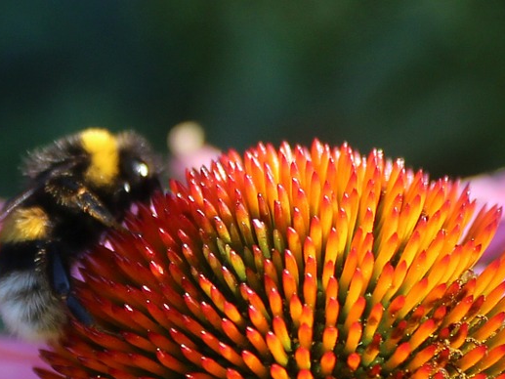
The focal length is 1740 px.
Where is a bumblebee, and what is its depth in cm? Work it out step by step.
Position in the image: (62, 224)
Edges: (1, 316), (124, 131)
Apparent size = √((124 − 1)² + (316 − 131)²) = 222 px
Physical size ≈ 1.5 cm
Depth = focal length × physical size / apparent size = 1740 × 1.5 / 222 = 11.8 cm
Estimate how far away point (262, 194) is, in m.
0.109
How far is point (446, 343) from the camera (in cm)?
10.4
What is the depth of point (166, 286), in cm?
10.7
